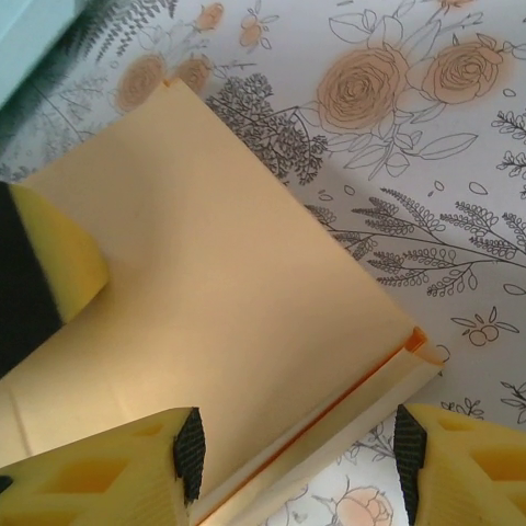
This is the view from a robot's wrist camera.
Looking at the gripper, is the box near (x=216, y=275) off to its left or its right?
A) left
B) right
A
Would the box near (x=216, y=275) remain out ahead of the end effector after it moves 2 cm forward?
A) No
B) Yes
B
